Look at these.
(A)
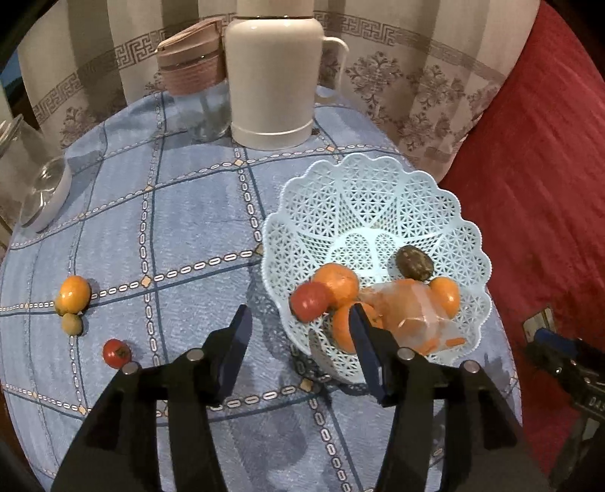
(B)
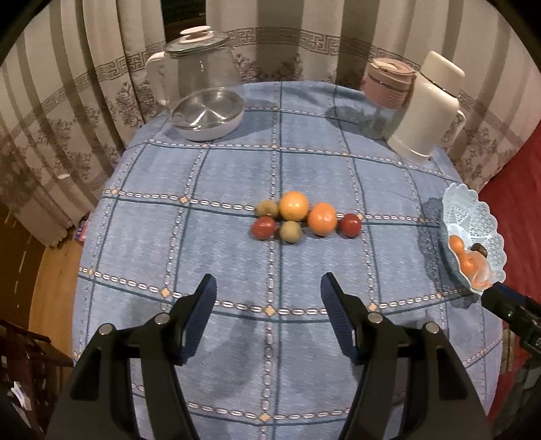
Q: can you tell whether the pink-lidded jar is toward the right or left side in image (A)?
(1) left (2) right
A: 1
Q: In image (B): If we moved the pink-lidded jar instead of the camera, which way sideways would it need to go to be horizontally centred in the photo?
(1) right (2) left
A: 2
